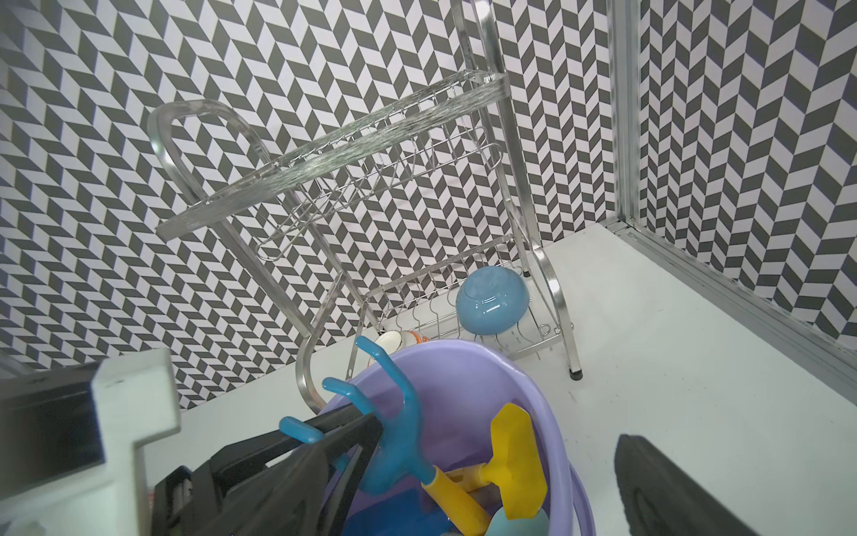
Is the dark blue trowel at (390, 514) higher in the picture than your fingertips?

no

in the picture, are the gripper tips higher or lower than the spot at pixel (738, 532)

higher

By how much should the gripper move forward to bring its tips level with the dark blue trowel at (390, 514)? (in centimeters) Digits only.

8.2

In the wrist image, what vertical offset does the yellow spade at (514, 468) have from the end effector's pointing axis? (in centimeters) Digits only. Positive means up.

-10.1

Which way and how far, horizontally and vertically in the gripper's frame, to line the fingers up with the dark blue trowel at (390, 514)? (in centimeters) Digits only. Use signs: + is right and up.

(-5.3, -19.3)

